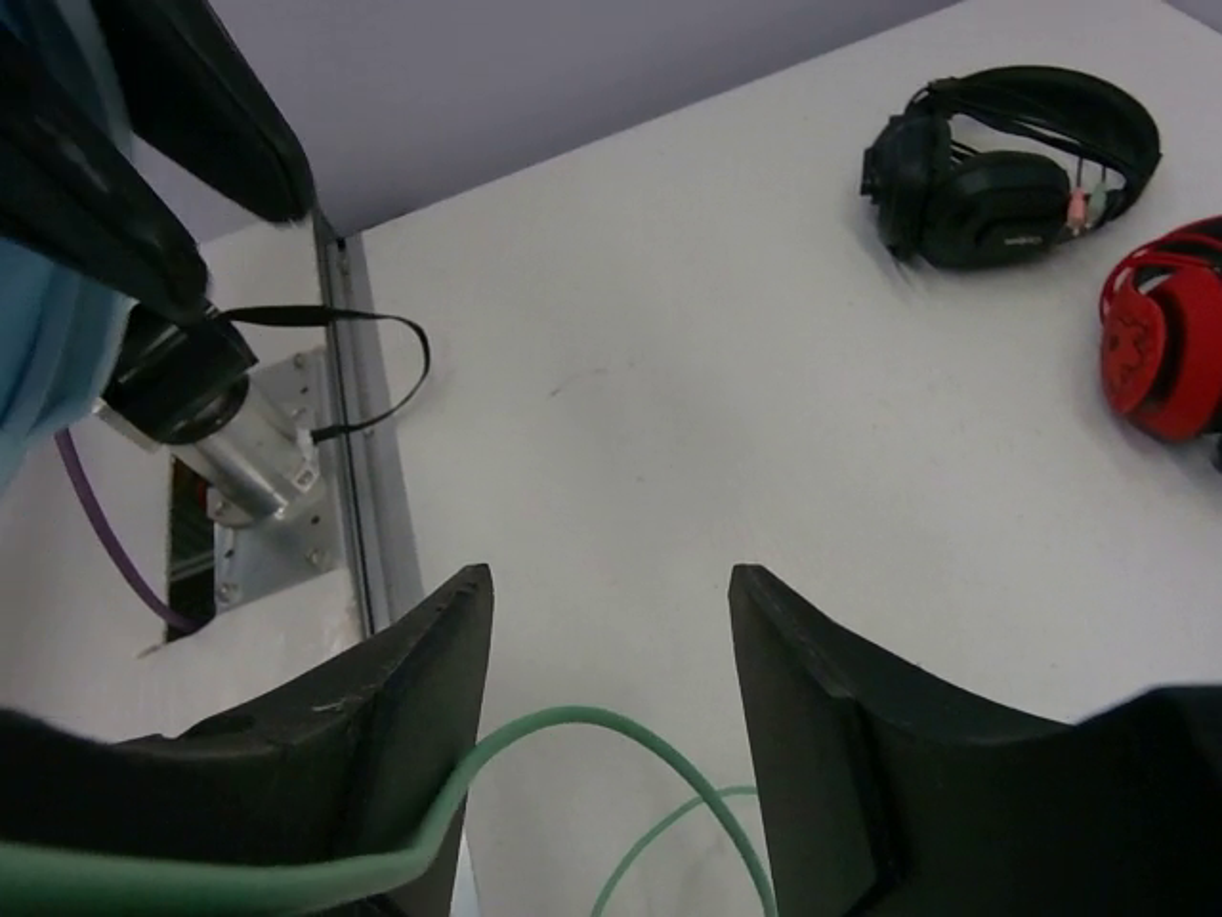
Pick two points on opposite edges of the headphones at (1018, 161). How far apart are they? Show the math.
Real size ≈ 19.3 cm
Edge pixels: (862, 194), (1157, 133)
Size in pixels = sqrt((1157 - 862)^2 + (194 - 133)^2) = 301 px
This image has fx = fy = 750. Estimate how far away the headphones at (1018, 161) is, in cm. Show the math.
Depth = focal length * real size / size in pixels = 750 * 19.3 / 301 = 48.1 cm
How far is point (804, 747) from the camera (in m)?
0.089
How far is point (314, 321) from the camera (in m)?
0.565
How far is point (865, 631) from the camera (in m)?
0.383
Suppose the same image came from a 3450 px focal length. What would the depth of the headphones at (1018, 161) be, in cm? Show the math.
Depth = focal length * real size / size in pixels = 3450 * 19.3 / 301 = 221.2 cm
